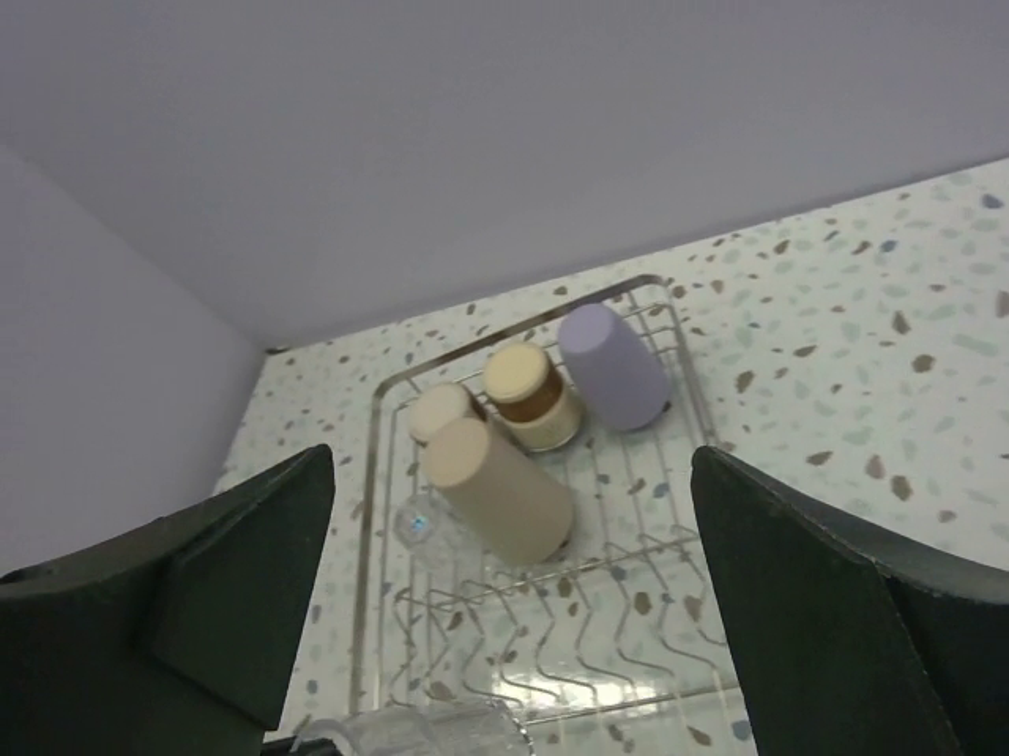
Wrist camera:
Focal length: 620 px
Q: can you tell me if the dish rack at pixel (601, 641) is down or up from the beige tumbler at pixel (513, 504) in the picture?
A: down
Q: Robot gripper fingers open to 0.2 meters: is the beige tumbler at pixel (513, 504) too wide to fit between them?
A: no
